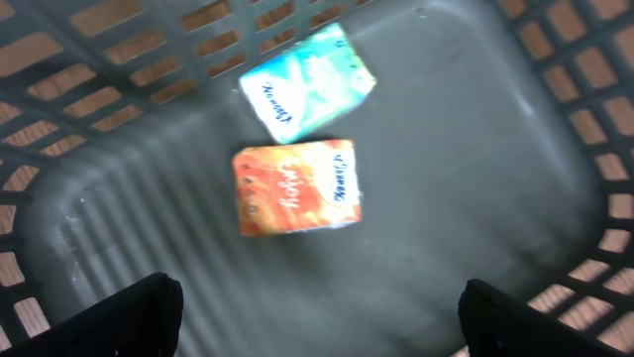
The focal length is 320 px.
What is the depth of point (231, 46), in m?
0.186
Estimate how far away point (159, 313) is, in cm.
8.8
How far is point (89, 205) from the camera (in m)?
0.208
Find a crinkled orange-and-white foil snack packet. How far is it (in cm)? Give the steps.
Position in the image: (295, 178)
Edges: (237, 193), (356, 180)
Apparent size = sqrt((356 - 237)^2 + (193 - 180)^2) = 120 px
Actual size ≈ 7.5 cm
Depth = focal length * actual size / apparent size = 320 * 7.5 / 120 = 20.0 cm
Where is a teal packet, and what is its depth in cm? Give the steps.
Position in the image: (307, 85)
Edges: (257, 115), (359, 56)
Apparent size = sqrt((359 - 257)^2 + (115 - 56)^2) = 118 px
Actual size ≈ 7.5 cm
Depth = focal length * actual size / apparent size = 320 * 7.5 / 118 = 20.3 cm
